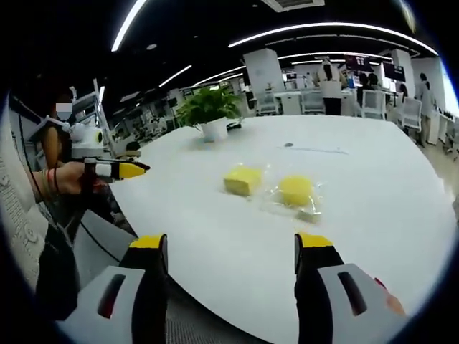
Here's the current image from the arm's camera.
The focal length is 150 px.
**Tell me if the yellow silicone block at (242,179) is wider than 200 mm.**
nope

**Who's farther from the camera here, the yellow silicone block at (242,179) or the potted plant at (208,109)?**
The more distant is the potted plant.

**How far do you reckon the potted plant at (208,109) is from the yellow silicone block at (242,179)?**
My estimate is 50.3 cm.

